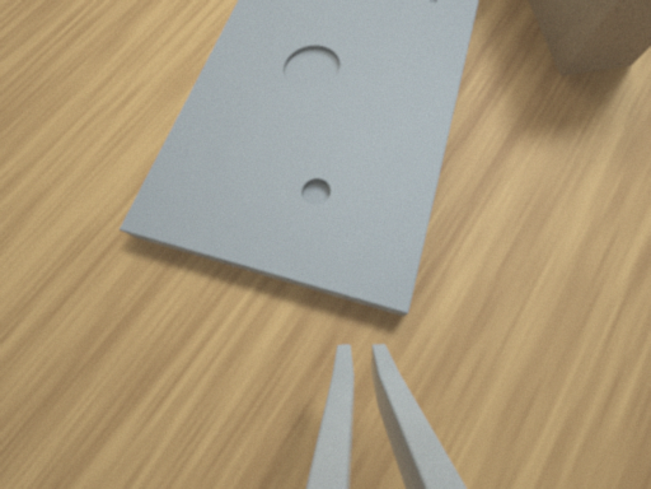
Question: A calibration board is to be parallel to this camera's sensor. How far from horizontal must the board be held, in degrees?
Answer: 19 degrees

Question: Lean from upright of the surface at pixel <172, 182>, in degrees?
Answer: 90 degrees

